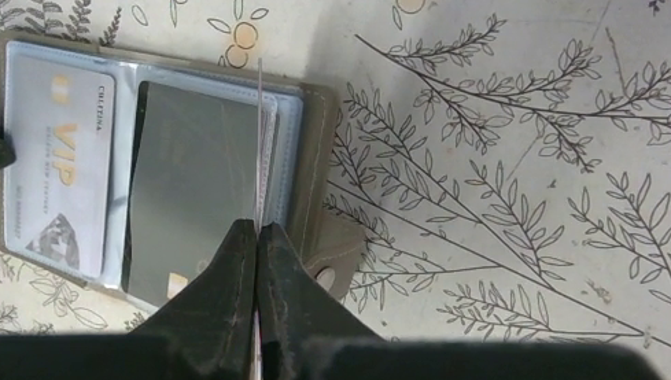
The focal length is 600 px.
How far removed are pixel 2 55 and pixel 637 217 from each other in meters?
0.255

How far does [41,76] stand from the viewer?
22.0cm

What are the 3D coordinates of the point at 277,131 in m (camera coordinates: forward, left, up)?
(0.193, 0.019, 0.019)

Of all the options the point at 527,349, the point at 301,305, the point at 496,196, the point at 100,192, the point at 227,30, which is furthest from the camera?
the point at 100,192

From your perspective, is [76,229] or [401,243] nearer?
[401,243]

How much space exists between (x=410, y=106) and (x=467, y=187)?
1.16 inches

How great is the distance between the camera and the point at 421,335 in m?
0.198

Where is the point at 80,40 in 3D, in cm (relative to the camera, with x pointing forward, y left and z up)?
(23.1, 10.5, 6.2)

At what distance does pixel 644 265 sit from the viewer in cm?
16.9

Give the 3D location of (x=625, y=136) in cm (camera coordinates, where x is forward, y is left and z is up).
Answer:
(16.5, -7.5, 1.4)

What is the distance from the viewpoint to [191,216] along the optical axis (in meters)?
0.209

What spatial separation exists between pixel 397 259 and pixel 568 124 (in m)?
0.065

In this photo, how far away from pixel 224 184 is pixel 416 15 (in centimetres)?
8.3

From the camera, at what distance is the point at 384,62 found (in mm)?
185

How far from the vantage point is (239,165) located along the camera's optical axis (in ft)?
0.651

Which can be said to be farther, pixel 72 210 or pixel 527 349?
pixel 72 210

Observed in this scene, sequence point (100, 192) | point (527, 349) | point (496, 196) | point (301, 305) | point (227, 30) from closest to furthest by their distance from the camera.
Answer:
point (527, 349) → point (301, 305) → point (496, 196) → point (227, 30) → point (100, 192)

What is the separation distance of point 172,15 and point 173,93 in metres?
0.032

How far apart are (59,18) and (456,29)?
0.162 m

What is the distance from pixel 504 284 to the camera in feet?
0.606

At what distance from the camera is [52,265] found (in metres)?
0.240

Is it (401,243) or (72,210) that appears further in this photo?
(72,210)

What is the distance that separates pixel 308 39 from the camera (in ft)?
0.633
